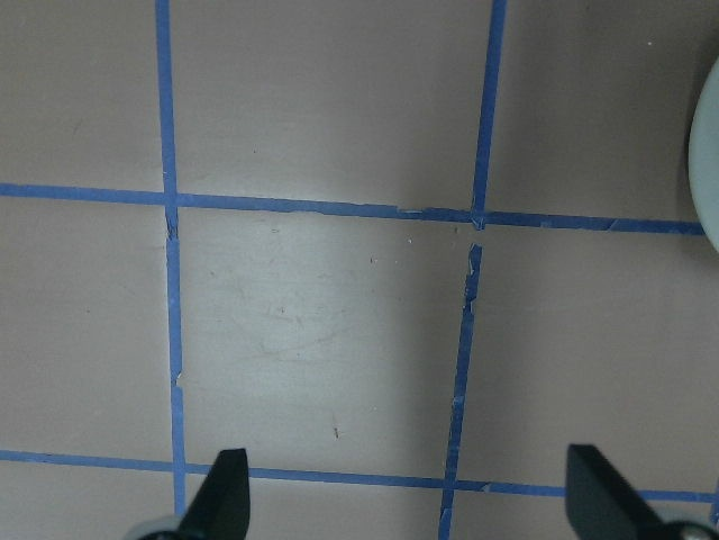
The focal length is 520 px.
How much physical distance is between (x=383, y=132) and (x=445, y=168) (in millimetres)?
54

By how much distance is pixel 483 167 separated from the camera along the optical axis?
1.291 feet

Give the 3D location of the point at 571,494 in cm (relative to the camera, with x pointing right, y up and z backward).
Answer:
(5.7, -6.1, -14.2)

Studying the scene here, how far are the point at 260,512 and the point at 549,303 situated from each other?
315 millimetres

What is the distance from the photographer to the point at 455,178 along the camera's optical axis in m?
0.396

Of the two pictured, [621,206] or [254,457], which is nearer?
[621,206]

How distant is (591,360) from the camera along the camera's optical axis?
1.410 feet

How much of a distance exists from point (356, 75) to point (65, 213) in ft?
0.820

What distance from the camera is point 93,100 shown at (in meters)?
0.387

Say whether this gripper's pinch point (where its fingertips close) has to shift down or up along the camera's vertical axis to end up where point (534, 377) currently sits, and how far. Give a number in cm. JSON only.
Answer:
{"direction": "down", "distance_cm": 3.0}

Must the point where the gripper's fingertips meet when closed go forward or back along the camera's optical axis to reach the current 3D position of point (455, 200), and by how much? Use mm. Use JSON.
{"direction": "forward", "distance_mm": 240}

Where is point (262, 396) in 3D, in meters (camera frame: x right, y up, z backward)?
(-0.085, -0.106, -0.444)

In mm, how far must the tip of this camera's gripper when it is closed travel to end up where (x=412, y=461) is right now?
317

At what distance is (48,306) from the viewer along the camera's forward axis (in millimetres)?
428

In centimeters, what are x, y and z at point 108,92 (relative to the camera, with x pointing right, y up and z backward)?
(-18.8, 13.3, -38.6)

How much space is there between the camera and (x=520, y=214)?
0.402 meters

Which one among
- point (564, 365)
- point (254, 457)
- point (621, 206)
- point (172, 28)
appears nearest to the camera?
point (172, 28)

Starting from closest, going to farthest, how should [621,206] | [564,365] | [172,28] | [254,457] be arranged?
[172,28] → [621,206] → [564,365] → [254,457]

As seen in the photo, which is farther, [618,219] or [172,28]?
[618,219]

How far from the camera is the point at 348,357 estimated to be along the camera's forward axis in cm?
43.4

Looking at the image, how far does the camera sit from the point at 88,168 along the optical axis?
40.0 centimetres

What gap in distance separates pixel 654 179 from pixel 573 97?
8.9cm

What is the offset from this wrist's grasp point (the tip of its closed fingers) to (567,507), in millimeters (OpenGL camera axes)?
(45, -9, 15)

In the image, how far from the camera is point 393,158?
0.393 metres

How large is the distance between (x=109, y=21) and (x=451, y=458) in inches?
17.21

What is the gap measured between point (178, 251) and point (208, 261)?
0.99 inches

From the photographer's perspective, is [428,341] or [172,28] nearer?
[172,28]
